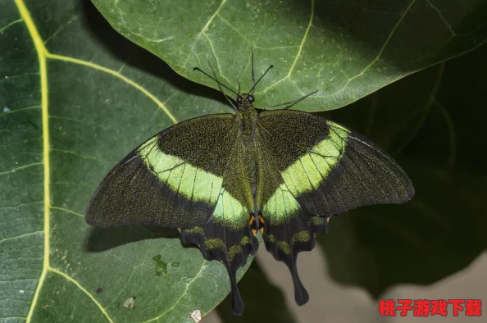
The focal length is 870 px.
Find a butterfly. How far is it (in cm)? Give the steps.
Position in the image: (248, 183)
Opposite edges: (95, 193), (402, 173)
Apparent size = √((402 − 95)² + (193 − 173)²) = 308 px
True size ≈ 8.0 cm
Distance = focal length × true size ÷ apparent size = 870 × 8.0 ÷ 308 = 22.6 cm
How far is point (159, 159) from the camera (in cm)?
22.1
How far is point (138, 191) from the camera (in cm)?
21.9
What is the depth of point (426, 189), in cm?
26.6
